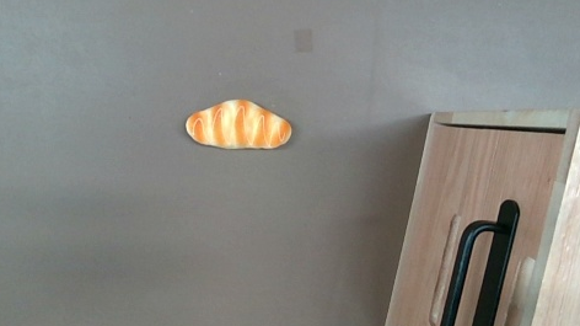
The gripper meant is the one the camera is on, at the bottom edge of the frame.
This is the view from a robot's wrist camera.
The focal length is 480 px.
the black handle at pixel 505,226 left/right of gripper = Right.
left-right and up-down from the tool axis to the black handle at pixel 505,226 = Right by 0.201 m, down by 0.036 m.
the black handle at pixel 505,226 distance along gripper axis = 0.219 m.
